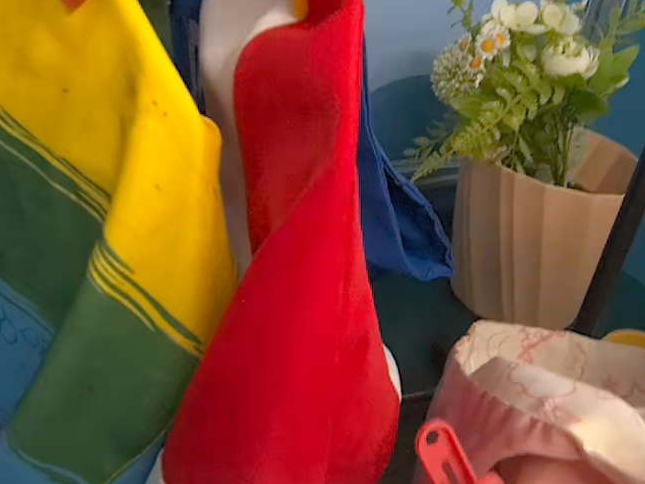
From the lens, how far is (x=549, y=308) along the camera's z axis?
2.385ft

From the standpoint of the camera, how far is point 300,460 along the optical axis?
0.16m

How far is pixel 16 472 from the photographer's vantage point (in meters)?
0.19

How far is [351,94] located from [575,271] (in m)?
0.62

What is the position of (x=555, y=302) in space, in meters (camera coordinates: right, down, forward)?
(0.247, 0.058, 0.723)

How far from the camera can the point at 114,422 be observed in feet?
0.60

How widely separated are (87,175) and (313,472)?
0.302ft

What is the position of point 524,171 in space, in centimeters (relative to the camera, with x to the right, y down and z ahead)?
(21.2, -7.0, 70.2)

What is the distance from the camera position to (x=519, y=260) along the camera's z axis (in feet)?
2.28

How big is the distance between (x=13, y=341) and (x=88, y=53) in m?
0.10

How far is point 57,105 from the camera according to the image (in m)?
0.18

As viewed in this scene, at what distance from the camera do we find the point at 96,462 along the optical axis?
187 millimetres

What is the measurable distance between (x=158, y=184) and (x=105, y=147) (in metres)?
0.02

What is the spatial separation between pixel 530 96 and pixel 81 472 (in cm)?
50.4

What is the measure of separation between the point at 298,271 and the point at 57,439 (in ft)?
0.29

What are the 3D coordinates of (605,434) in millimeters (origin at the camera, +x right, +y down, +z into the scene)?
(92, 58, 226)

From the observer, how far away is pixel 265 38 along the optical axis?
0.486 ft

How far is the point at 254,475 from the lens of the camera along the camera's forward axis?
15.7 cm
